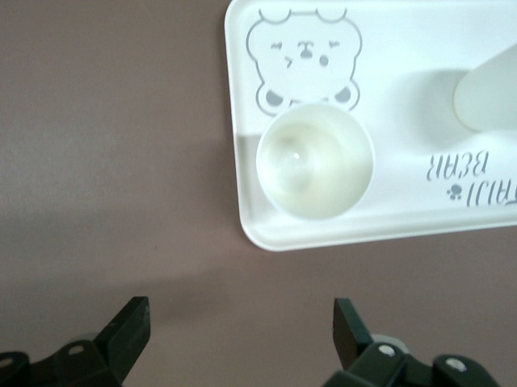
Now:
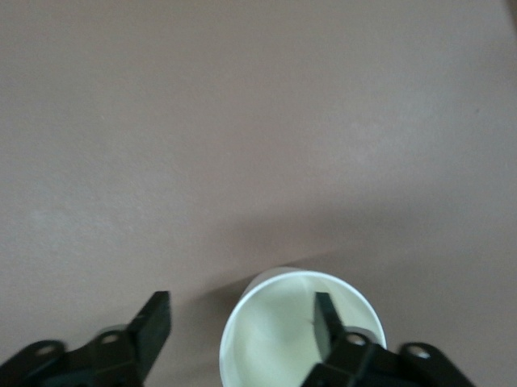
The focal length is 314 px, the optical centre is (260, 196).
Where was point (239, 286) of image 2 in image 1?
out of view
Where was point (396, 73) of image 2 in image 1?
[79, 200]
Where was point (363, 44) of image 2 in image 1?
[51, 167]
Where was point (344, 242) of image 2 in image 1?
out of view
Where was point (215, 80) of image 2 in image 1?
out of view
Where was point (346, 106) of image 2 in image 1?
[19, 225]
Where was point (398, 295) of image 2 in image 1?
out of view
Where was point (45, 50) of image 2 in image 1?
out of view
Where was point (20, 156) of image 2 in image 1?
out of view
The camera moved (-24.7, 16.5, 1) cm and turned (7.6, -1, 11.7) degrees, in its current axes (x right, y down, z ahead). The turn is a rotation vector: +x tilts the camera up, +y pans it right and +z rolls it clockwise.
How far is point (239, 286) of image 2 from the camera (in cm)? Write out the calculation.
Same point in image 1: out of view, so can't triangulate
Depth ~ 21.8 cm
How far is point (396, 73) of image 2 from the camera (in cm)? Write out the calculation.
Same point in image 1: (79, 200)
Lens distortion: small
Corrected for the turn = (79, 200) rotated by (-7.6, 1, -11.7) degrees = (92, 278)
Shift in x = 92 - 396 = -304 px
Pixels from centre = 92 - 260 = -168 px
Depth = (focal length * move right - pixels from centre * move ahead) / shift = (314 * (-24.7) - (-168) * 1) / (-304) = (-7755.8 - (-168)) / (-304) = -7587.8 / (-304) = 25.0 cm
